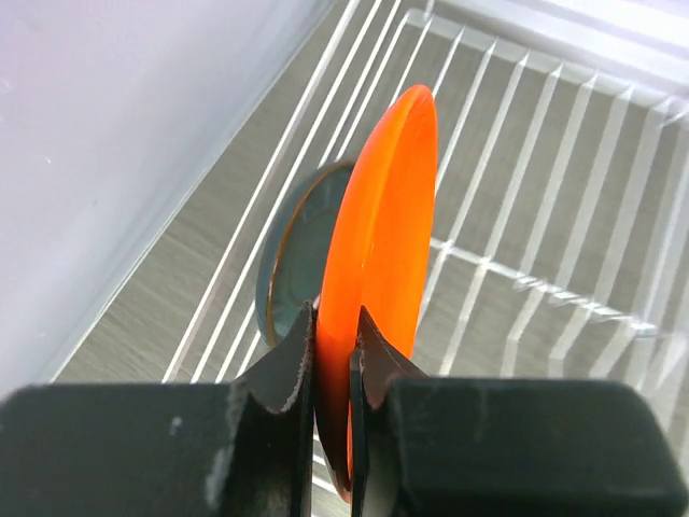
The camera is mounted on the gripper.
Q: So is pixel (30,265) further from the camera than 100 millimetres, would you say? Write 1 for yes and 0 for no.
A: 1
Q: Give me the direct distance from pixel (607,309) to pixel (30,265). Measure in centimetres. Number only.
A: 43.5
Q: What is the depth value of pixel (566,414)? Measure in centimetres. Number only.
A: 3.4
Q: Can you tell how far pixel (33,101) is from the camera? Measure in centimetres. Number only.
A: 22.4
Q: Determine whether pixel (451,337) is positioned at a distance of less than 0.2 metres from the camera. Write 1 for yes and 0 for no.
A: 0
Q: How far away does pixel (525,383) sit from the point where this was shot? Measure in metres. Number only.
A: 0.036
